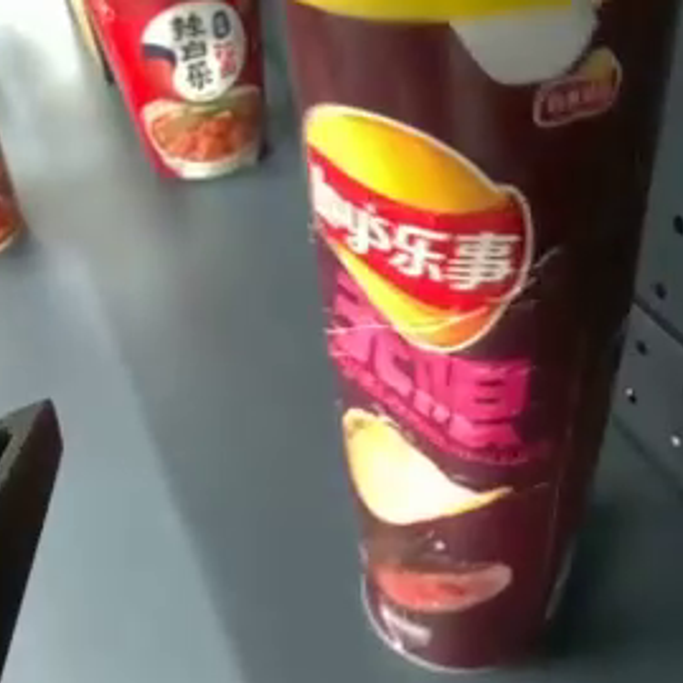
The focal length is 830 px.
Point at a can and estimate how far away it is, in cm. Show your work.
Location: (184, 46)
Edges: (123, 90), (262, 90)
Size in the image = 262 - 123 = 139 px
True size ≈ 7.2 cm
Depth = focal length * true size / size in the image = 830 * 7.2 / 139 = 43.0 cm
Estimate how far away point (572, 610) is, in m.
0.284
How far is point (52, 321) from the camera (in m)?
0.403
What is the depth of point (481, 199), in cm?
13.5
